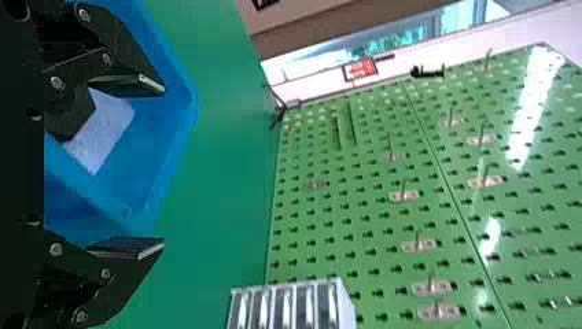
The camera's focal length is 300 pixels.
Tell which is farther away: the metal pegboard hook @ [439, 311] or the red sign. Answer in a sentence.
For the metal pegboard hook @ [439, 311] versus the red sign, the deeper object is the red sign.

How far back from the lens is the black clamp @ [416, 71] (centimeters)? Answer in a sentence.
Along the camera's viewing axis, the black clamp @ [416, 71] is 99.7 centimeters out.

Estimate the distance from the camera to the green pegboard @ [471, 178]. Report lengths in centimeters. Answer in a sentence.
Measured from the camera, the green pegboard @ [471, 178] is 76.4 centimeters away.

